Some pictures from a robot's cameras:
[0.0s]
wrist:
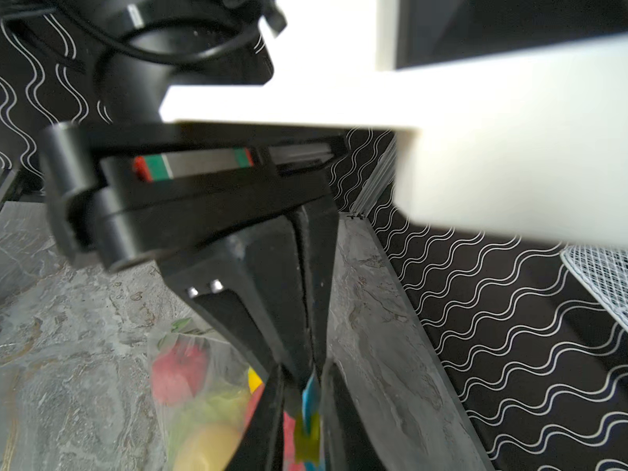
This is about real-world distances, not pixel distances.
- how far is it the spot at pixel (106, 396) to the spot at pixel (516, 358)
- Estimated: 596 millimeters.
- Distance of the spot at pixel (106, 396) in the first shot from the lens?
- Somewhere near 313 millimeters.
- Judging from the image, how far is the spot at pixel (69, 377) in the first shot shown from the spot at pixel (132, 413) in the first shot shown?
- That's roughly 86 millimeters.
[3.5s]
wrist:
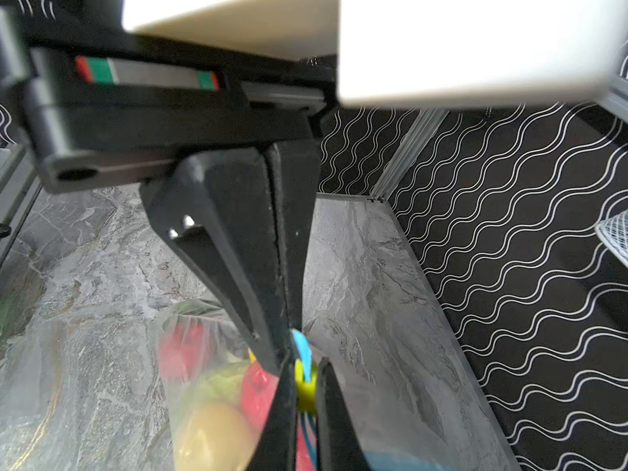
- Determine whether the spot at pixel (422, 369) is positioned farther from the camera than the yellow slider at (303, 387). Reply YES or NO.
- YES.
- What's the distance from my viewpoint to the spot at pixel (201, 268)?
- Depth: 107 millimeters.
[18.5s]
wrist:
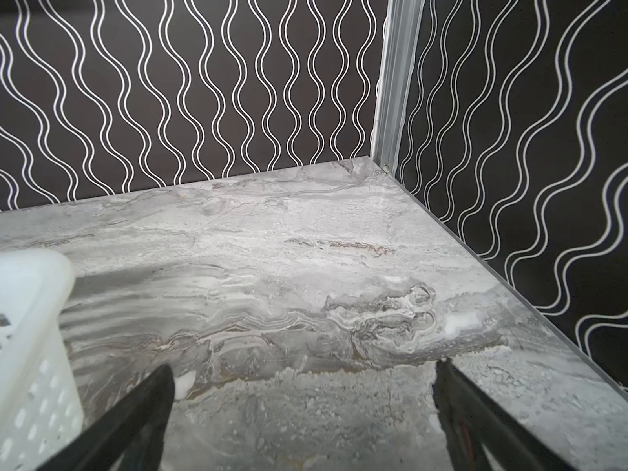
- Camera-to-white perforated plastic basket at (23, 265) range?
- It's 134 millimeters away.
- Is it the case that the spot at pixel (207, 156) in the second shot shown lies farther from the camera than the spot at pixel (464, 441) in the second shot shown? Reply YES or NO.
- NO.
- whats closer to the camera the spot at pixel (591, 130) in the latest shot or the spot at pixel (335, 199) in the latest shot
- The spot at pixel (591, 130) in the latest shot is nearer the lens.
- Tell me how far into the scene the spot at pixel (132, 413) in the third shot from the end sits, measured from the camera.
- 313 millimeters from the camera.
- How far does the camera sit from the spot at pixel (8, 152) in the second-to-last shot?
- Somewhere near 430 millimeters.
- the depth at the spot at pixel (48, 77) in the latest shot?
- The depth is 335 millimeters.
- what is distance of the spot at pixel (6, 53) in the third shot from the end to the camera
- Approximately 323 millimeters.
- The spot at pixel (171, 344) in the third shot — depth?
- 215 millimeters or so.
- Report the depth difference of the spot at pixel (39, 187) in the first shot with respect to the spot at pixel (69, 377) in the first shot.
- 155 millimeters farther.
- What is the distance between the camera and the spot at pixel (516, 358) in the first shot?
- Looks like 449 millimeters.
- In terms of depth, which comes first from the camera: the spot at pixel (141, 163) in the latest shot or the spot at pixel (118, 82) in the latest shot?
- The spot at pixel (118, 82) in the latest shot is closer.
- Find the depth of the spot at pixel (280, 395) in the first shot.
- Approximately 78 millimeters.
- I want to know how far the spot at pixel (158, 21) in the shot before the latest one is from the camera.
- 61 millimeters or so.
